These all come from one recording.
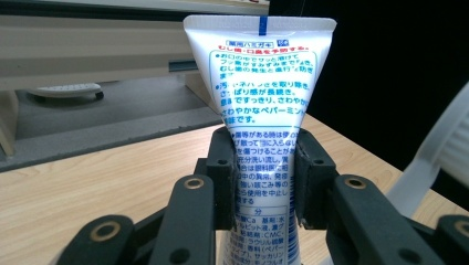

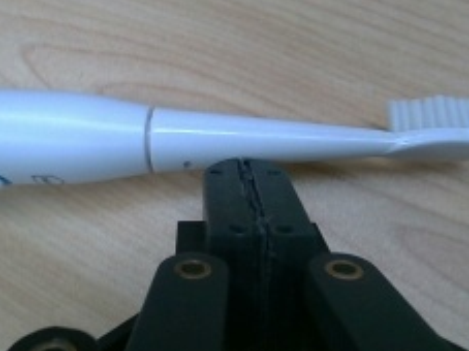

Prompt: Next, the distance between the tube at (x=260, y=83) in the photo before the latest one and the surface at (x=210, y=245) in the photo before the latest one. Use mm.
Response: 61

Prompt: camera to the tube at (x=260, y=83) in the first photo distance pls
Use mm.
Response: 92

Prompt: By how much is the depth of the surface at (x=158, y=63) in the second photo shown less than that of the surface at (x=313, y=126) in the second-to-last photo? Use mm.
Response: 379

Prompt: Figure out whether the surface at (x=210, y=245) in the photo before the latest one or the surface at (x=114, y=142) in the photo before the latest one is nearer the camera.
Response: surface at (x=210, y=245) in the photo before the latest one

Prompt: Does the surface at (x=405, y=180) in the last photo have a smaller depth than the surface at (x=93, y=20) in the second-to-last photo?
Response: yes

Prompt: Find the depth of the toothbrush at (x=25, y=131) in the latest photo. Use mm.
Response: 104

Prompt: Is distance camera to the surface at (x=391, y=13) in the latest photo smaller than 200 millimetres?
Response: yes

